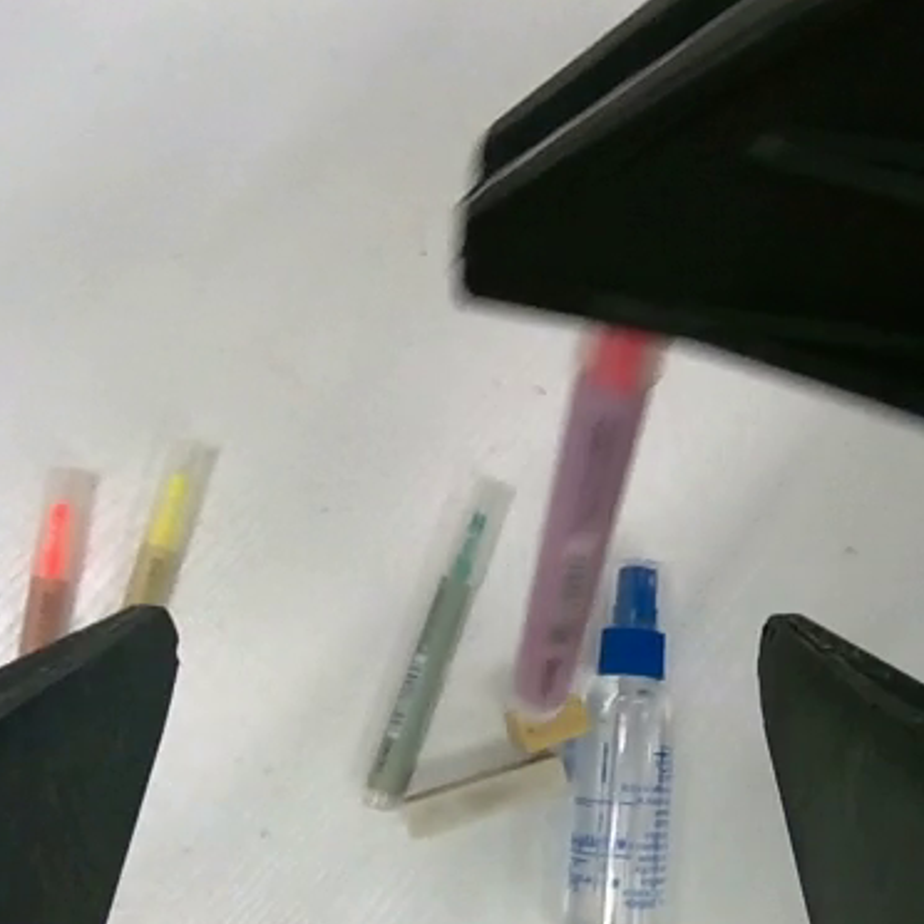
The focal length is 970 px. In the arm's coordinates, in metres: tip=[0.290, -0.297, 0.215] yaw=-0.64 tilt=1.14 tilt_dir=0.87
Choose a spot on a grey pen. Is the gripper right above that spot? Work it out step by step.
Grey pen: at (421, 689)
Where the gripper would land: (403, 707)
Error right in the image ≈ 0.005 m
Error up in the image ≈ 0.006 m
Image right, in the arm's axes = (cos(yaw), sin(yaw)) = (cos(-0.64), sin(-0.64)) = (0.802, -0.597)
Image up, in the arm's axes = (-sin(yaw), cos(yaw)) = (0.597, 0.802)
Move = error right · image right + error up · image up = 0.005 · (0.802, -0.597) + 0.006 · (0.597, 0.802) = (0.008, 0.002) m
New position = tip + move = (0.290, -0.297) + (0.008, 0.002) = (0.298, -0.295) m
Distance to move = √(0.008² + 0.002²) = 0.008 m
Lined up (within 0.02 m)? 0.008 < 0.02, so yes
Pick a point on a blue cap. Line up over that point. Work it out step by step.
Blue cap: at (632, 642)
Where the gripper would land: (403, 707)
Error right in the image ≈ 0.074 m
Error up in the image ≈ 0.021 m
Image right, in the arm's axes = (cos(yaw), sin(yaw)) = (cos(-0.64), sin(-0.64)) = (0.802, -0.597)
Image up, in the arm's axes = (-sin(yaw), cos(yaw)) = (0.597, 0.802)
Move = error right · image right + error up · image up = 0.074 · (0.802, -0.597) + 0.021 · (0.597, 0.802) = (0.072, -0.027) m
New position = tip + move = (0.290, -0.297) + (0.072, -0.027) = (0.362, -0.324) m
Distance to move = √(0.072² + (-0.027)²) = 0.077 m
Lined up already (within 0.02 m)? 0.077 ≥ 0.02, so no
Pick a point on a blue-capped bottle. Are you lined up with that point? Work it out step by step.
Blue-capped bottle: at (624, 753)
Where the gripper would land: (403, 707)
Error right in the image ≈ 0.071 m
Error up in the image ≈ -0.015 m
Image right, in the arm's axes = (cos(yaw), sin(yaw)) = (cos(-0.64), sin(-0.64)) = (0.802, -0.597)
Image up, in the arm's axes = (-sin(yaw), cos(yaw)) = (0.597, 0.802)
Move = error right · image right + error up · image up = 0.071 · (0.802, -0.597) + (-0.015) · (0.597, 0.802) = (0.048, -0.054) m
New position = tip + move = (0.290, -0.297) + (0.048, -0.054) = (0.338, -0.351) m
Distance to move = √(0.048² + (-0.054)²) = 0.072 m
Lined up (within 0.02 m)? 0.072 ≥ 0.02, so no
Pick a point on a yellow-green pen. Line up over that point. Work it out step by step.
Yellow-green pen: at (185, 480)
Where the gripper would land: (403, 707)
Error right in the image ≈ -0.078 m
Error up in the image ≈ 0.076 m
Image right, in the arm's axes = (cos(yaw), sin(yaw)) = (cos(-0.64), sin(-0.64)) = (0.802, -0.597)
Image up, in the arm's axes = (-sin(yaw), cos(yaw)) = (0.597, 0.802)
Move = error right · image right + error up · image up = -0.078 · (0.802, -0.597) + 0.076 · (0.597, 0.802) = (-0.017, 0.108) m
New position = tip + move = (0.290, -0.297) + (-0.017, 0.108) = (0.273, -0.189) m
Distance to move = √((-0.017)² + 0.108²) = 0.109 m
Lined up already (within 0.02 m)? 0.109 ≥ 0.02, so no
